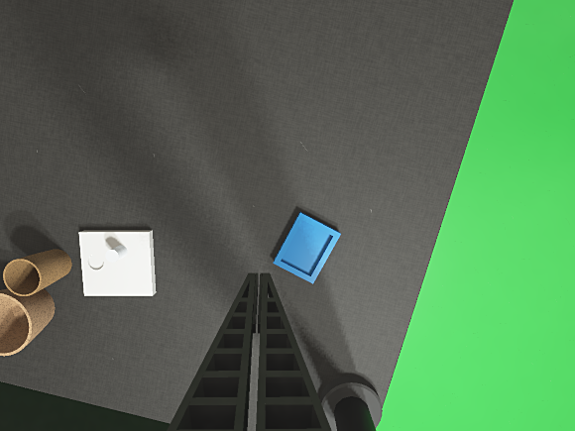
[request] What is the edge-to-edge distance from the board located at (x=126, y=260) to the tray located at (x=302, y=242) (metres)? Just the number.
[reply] 0.172
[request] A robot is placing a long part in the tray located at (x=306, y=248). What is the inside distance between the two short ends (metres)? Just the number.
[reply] 0.065
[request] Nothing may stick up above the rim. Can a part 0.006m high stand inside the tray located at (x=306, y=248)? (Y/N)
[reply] Y
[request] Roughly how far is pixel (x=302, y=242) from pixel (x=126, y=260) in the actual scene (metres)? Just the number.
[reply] 0.248
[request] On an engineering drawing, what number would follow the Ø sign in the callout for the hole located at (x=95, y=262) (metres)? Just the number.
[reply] 0.023
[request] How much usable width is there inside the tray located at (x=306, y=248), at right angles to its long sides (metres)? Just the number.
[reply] 0.047
